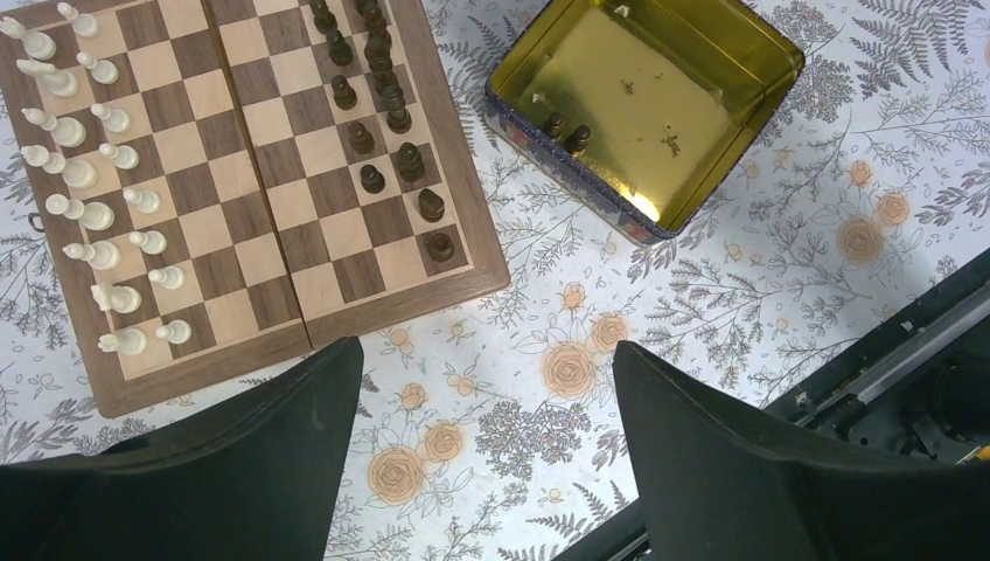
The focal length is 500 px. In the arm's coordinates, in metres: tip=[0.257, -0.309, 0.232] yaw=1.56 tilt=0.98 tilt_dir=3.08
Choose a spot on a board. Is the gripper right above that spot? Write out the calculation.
Board: pixel (300, 279)
Spot straight below the gripper: (467, 344)
Offset right in the image ≈ -0.115 m
Offset up in the image ≈ 0.042 m
Image right, in the arm's axes = (cos(yaw), sin(yaw)) = (cos(1.56), sin(1.56)) = (0.011, 1.000)
Image up, in the arm's axes = (-sin(yaw), cos(yaw)) = (-1.000, 0.011)
Move = offset right * image right + offset up * image up = -0.115 * (0.011, 1.000) + 0.042 * (-1.000, 0.011) = (-0.043, -0.115) m
Goal = tip + move = (0.257, -0.309) + (-0.043, -0.115) = (0.214, -0.424) m
Length of the move = sqrt((-0.043)^2 + (-0.115)^2) = 0.123 m
Lined up (within 0.02 m)? 0.123 >= 0.02, so no
